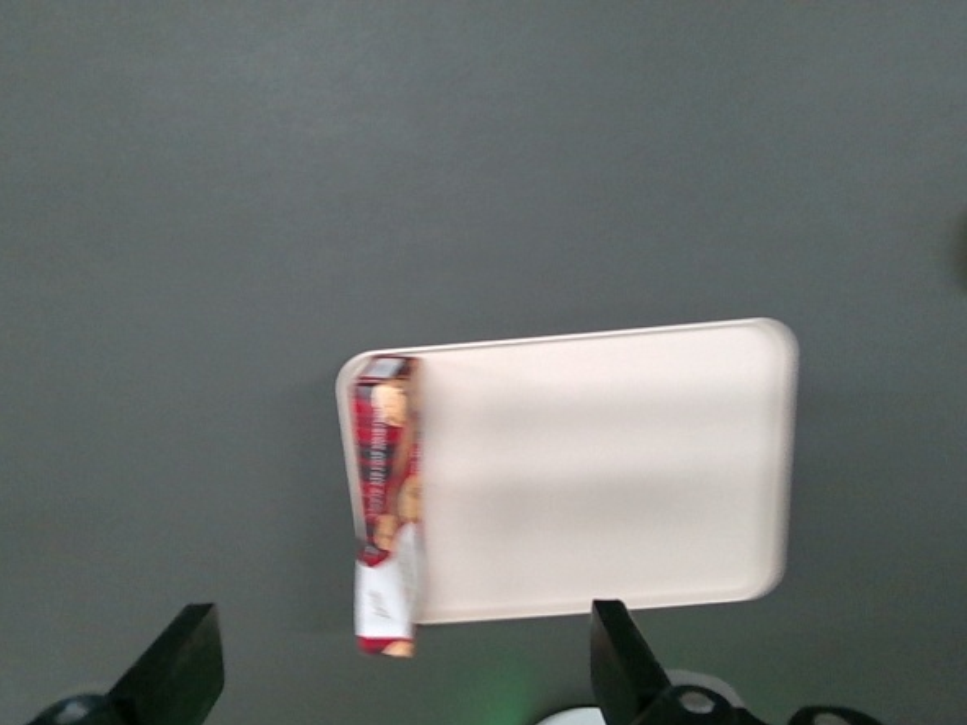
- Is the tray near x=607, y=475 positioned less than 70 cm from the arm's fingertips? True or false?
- true
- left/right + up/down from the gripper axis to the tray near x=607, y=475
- 14.7 cm right and 6.9 cm down
